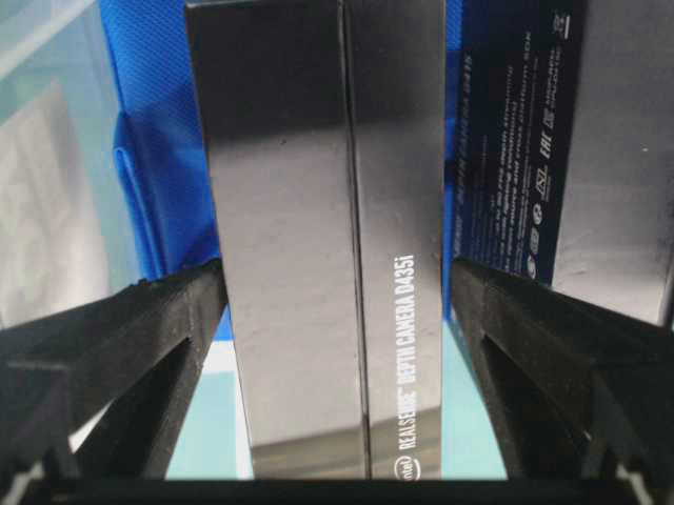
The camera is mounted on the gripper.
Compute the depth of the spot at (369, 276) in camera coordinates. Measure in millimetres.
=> 152 mm
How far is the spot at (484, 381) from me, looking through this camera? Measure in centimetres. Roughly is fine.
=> 14 cm
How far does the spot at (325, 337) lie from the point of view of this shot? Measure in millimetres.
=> 157 mm
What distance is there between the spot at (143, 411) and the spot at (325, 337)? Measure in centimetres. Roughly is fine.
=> 5 cm
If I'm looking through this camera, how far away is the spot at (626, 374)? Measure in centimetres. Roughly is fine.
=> 9 cm
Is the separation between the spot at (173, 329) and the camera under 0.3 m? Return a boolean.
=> true
